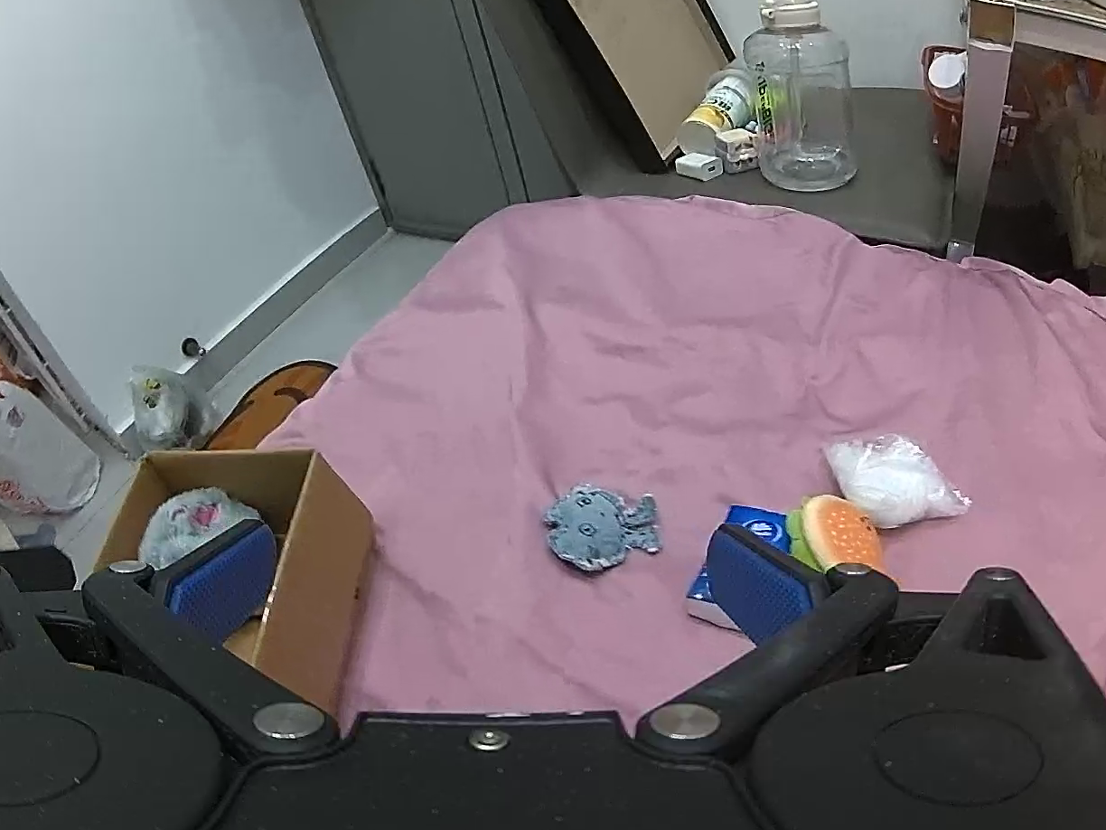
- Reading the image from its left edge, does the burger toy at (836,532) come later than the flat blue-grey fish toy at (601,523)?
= yes
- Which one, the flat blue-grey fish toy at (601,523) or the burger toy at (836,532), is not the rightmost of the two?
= the flat blue-grey fish toy
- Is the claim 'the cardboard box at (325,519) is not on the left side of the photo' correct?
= no
